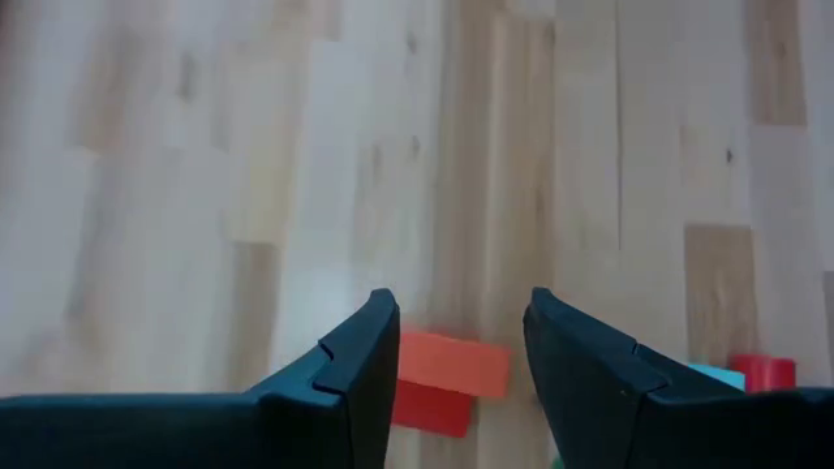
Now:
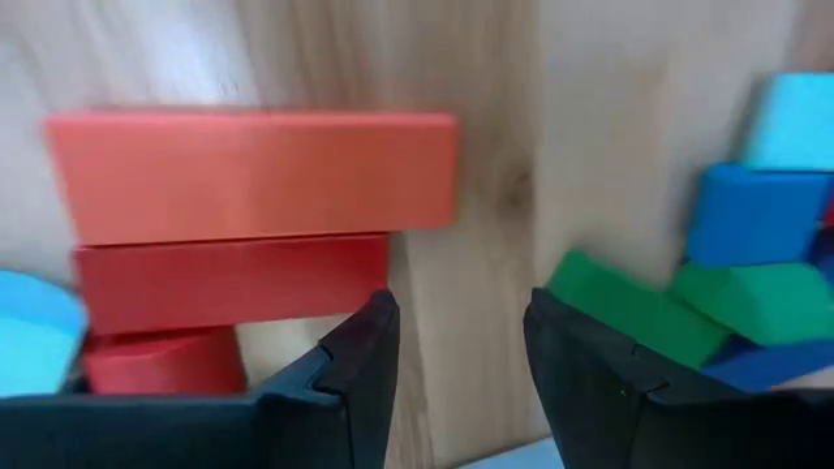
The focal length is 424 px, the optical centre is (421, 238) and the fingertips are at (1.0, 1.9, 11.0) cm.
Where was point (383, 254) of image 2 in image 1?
[467, 416]
